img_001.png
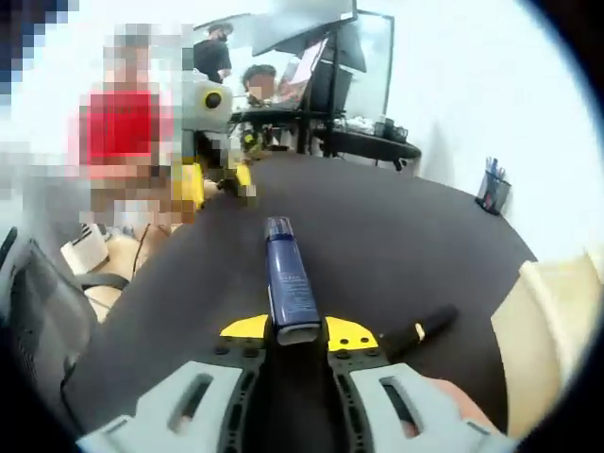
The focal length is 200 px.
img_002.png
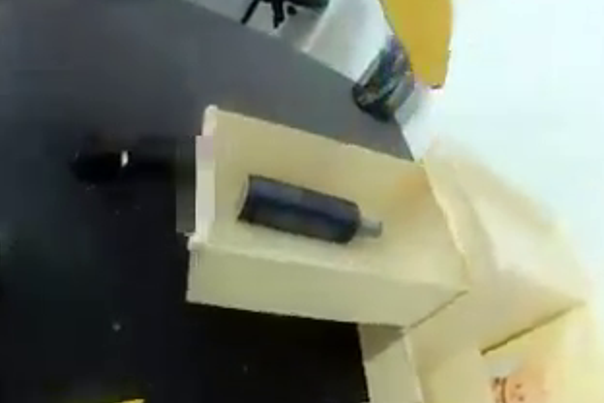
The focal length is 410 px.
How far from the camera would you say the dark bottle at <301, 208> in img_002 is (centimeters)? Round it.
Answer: Looks like 29 cm.
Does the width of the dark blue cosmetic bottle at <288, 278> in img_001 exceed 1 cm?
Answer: Yes
